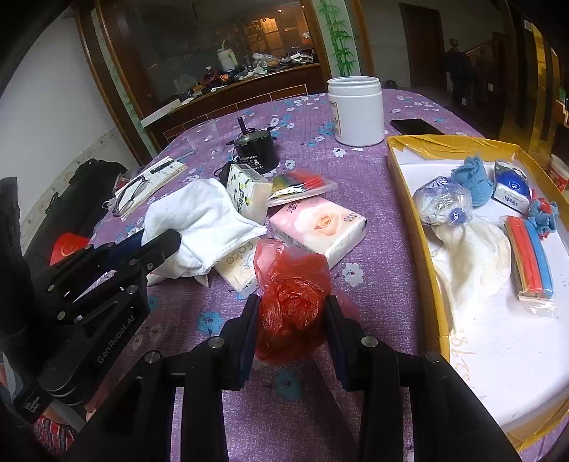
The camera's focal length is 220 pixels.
<question>Compare the depth of pixel (x=183, y=204) and pixel (x=423, y=269); which is closer to the camera?</question>
<answer>Pixel (x=423, y=269).</answer>
<question>Looking at this photo, is pixel (x=361, y=258) farther from the camera than pixel (x=246, y=85)? True or false?</question>
<answer>False.</answer>
<question>distance camera pixel (x=143, y=83)</question>
<answer>96.3 cm.</answer>
<question>At what distance from the camera does pixel (x=163, y=130) appear?</question>
<answer>113.6 cm.</answer>
<question>Determine whether pixel (x=117, y=148) is positioned at a distance of less than 72 cm from the camera. True or false?</question>
<answer>False.</answer>
